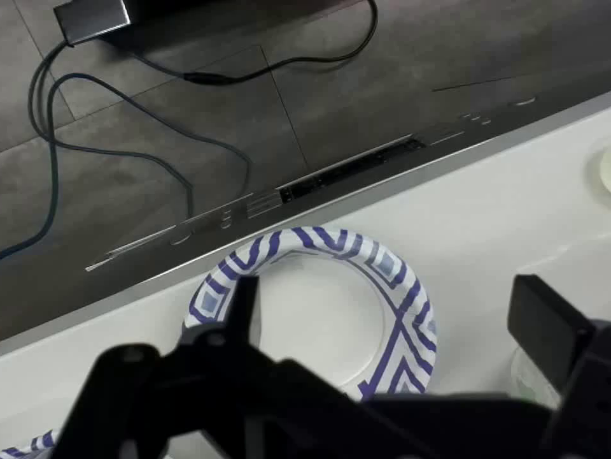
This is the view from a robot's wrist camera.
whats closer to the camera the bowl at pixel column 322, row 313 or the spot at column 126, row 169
bowl at pixel column 322, row 313
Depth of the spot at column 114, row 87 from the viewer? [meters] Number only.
1.042
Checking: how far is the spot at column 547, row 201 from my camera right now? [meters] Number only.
0.301
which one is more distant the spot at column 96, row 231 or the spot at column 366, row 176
spot at column 96, row 231
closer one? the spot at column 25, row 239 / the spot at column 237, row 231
spot at column 237, row 231
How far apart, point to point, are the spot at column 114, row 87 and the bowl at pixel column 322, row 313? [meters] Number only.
0.935
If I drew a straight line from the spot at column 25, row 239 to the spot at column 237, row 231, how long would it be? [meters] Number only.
1.000
